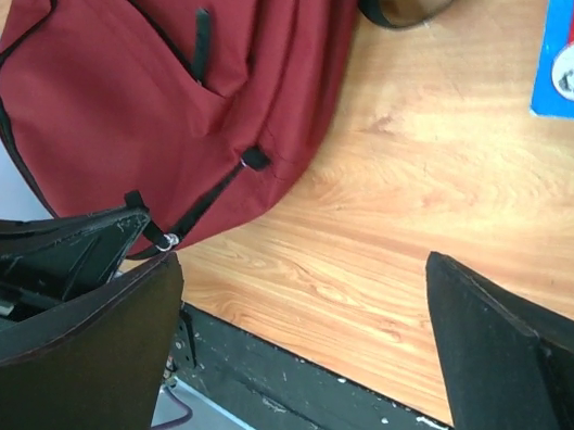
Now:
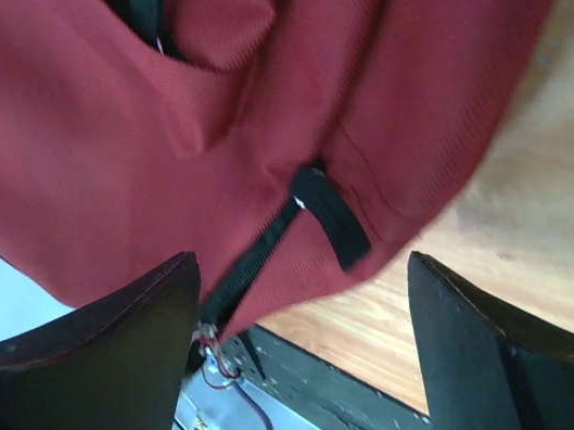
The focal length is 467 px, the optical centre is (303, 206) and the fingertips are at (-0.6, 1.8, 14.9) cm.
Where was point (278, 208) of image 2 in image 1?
[232, 168]
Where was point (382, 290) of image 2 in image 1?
[283, 248]
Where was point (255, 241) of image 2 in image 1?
[215, 185]
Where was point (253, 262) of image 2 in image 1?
[211, 197]
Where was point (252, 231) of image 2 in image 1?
[215, 180]
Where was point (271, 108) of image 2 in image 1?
[239, 118]
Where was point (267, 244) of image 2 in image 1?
[221, 187]
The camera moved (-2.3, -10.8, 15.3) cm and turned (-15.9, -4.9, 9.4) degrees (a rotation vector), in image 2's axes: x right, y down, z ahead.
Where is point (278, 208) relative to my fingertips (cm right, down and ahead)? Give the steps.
In image 1: (232, 168)
Lens distortion: small
With the camera's turn undone = (232, 168) rotated by (15.9, 4.9, -9.4) degrees = (253, 42)
Shift in y = 42 - 208 = -166 px
Pixels from centre = 42 - 206 = -164 px
Depth = (focal length * move down - pixels from centre * move ahead) / shift = (467 * (-10.8) - (-164) * 15.3) / (-166) = (-5043.6 - (-2509.2)) / (-166) = -2534.4 / (-166) = 15.3 cm
Right of the camera = (x - centre x) * depth / focal length = (278 - 303) * 15.3 / 467 = -0.8 cm
Down from the camera = (y - centre y) * depth / focal length = (208 - 206) * 15.3 / 467 = 0.1 cm
Offset = (right, down, depth) - fingertips = (-0.8, 0.1, 15.3) - (-0.6, 1.8, 14.9) = (-0.2, -1.7, 0.4) cm
Is that point where the fingertips would close? maybe
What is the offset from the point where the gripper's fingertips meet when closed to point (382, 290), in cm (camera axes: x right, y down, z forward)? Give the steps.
In image 1: (283, 248)
Lens distortion: small
With the camera's turn undone = (283, 248) rotated by (15.9, 4.9, -9.4) degrees = (319, 117)
Shift in y = 117 - 290 = -173 px
Pixels from centre = 117 - 206 = -89 px
Depth = (focal length * move down - pixels from centre * move ahead) / shift = (467 * (-10.8) - (-89) * 15.3) / (-173) = (-5043.6 - (-1361.7)) / (-173) = -3681.9 / (-173) = 21.3 cm
Right of the camera = (x - centre x) * depth / focal length = (382 - 303) * 21.3 / 467 = 3.6 cm
Down from the camera = (y - centre y) * depth / focal length = (290 - 206) * 21.3 / 467 = 3.8 cm
Offset = (right, down, depth) - fingertips = (3.6, 3.8, 21.3) - (-0.6, 1.8, 14.9) = (4.2, 2.0, 6.4) cm
Is that point where the fingertips would close? no
